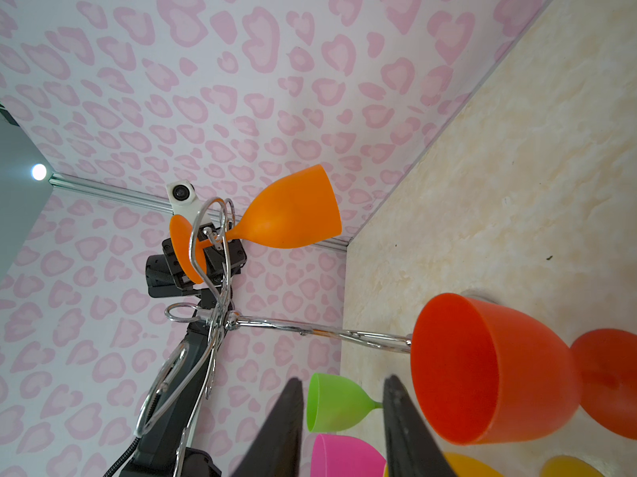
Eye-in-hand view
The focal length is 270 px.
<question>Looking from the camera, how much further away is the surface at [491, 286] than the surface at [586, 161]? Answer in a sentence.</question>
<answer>The depth of the surface at [491, 286] exceeds that of the surface at [586, 161] by 8.4 centimeters.</answer>
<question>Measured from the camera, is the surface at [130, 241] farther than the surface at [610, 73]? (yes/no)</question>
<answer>Yes.</answer>
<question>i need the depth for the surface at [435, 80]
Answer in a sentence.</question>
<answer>The surface at [435, 80] lies at roughly 46.9 centimeters from the camera.</answer>
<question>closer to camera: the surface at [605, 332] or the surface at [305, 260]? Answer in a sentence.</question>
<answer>Of the surface at [305, 260] and the surface at [605, 332], the one nearer the lens is the surface at [605, 332].</answer>
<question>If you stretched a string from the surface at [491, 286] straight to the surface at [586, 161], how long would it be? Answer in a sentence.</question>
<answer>A string stretched from the surface at [491, 286] to the surface at [586, 161] would measure 16.2 centimeters.</answer>
